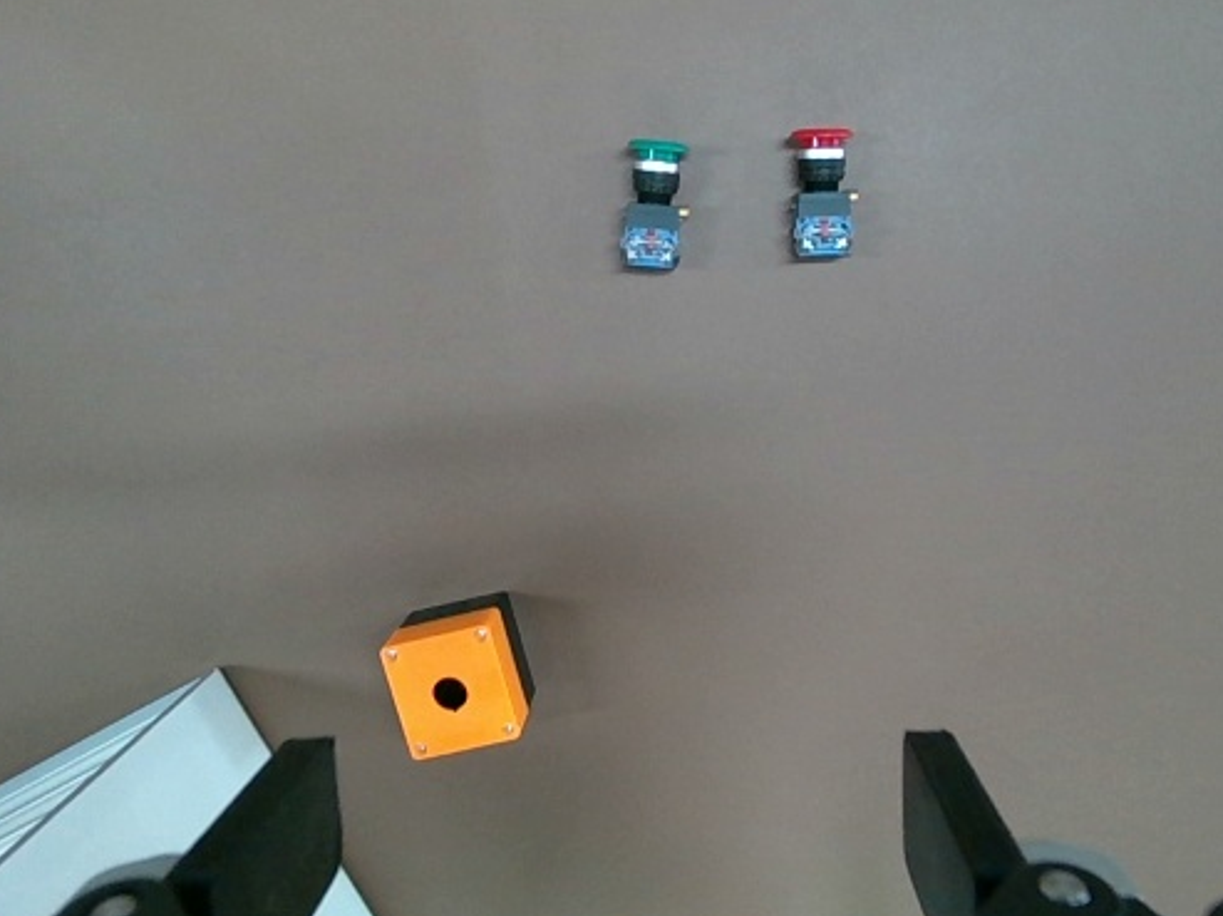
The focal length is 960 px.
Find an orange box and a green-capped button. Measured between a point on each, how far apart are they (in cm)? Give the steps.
Orange box: pixel (460, 673), depth: about 60.2 cm
Green-capped button: pixel (656, 197), depth: about 60.3 cm
Gap in the image plane: about 32.4 cm
Depth gap = 60.3 - 60.2 = 0.1 cm
Total distance = sqrt(gap in the image plane^2 + depth gap^2) = sqrt(32.4^2 + 0.1^2) = 32.4 cm
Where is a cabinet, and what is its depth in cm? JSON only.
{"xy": [107, 820], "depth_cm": 51.1}
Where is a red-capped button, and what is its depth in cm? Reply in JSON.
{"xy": [822, 187], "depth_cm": 60.0}
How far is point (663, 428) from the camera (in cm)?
64.0
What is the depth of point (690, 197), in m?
0.615
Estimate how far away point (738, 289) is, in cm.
62.4
